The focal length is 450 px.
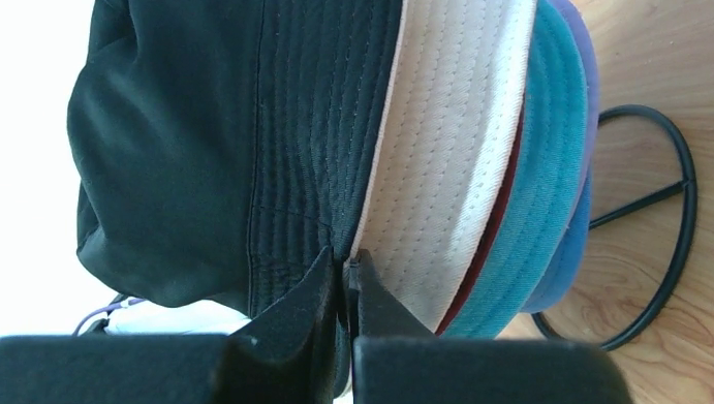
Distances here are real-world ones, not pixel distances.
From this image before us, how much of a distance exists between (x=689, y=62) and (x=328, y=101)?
0.187 metres

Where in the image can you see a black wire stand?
(688, 218)

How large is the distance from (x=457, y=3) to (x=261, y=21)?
6.9 cm

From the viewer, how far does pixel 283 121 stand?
0.158m

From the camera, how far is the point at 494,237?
0.136 metres

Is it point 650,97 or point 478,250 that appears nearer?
point 478,250

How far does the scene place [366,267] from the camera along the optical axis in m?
0.121

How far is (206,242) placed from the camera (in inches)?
7.08

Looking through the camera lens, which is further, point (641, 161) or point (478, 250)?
point (641, 161)

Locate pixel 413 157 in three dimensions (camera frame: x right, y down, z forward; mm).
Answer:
(17, -14, 135)

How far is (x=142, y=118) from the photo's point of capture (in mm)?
177

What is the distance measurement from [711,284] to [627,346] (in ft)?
0.169

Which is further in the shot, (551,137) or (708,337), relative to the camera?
(708,337)

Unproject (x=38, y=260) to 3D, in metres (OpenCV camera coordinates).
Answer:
(-0.654, 0.121, 0.920)

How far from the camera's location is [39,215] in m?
0.907

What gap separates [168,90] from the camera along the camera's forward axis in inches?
6.76

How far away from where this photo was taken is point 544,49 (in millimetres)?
143

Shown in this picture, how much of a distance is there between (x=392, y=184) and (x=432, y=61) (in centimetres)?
3.9
